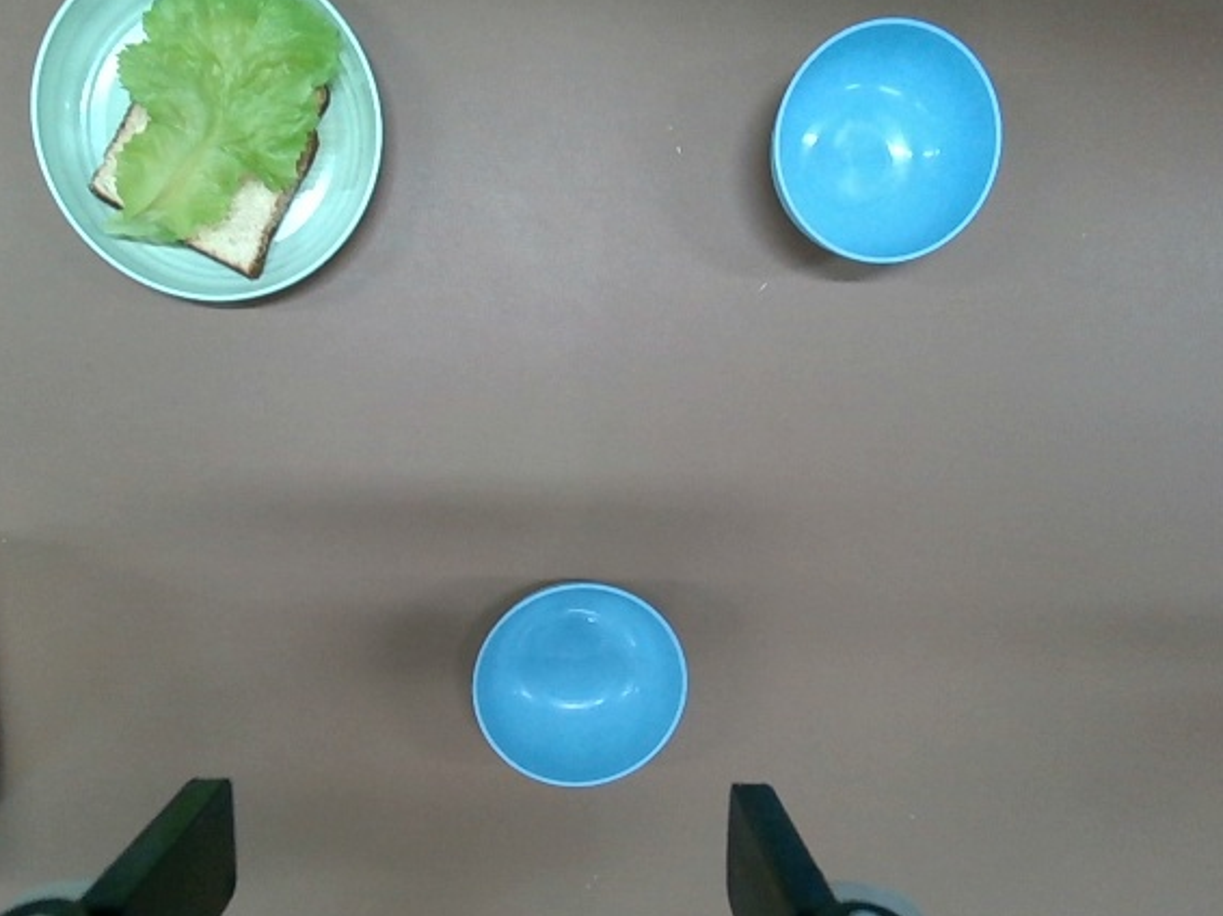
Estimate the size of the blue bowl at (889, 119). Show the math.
Actual size ≈ 13.1 cm
Opposite edges: (781, 105), (994, 176)
Apparent size = √((994 − 781)² + (176 − 105)²) = 225 px
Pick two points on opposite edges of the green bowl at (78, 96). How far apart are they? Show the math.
Actual size ≈ 19.9 cm
Opposite edges: (33, 130), (381, 130)
Apparent size = 381 − 33 = 348 px
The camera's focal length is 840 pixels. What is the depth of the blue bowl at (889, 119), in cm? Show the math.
Depth = focal length × actual size ÷ apparent size = 840 × 13.1 ÷ 225 = 48.9 cm
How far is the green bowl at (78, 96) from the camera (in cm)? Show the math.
Depth = focal length × actual size ÷ apparent size = 840 × 19.9 ÷ 348 = 48.0 cm
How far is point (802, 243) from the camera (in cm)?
53.3
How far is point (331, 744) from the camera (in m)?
0.575
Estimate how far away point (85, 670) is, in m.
0.557
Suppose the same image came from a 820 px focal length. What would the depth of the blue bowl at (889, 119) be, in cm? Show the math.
Depth = focal length × actual size ÷ apparent size = 820 × 13.1 ÷ 225 = 47.7 cm
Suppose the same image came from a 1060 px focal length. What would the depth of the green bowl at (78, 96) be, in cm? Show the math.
Depth = focal length × actual size ÷ apparent size = 1060 × 19.9 ÷ 348 = 60.6 cm
